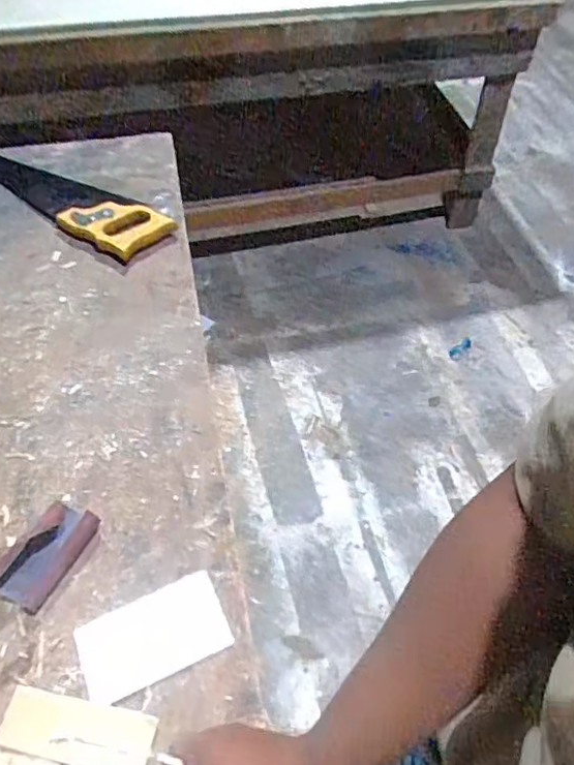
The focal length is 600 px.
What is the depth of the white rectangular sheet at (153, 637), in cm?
55.1
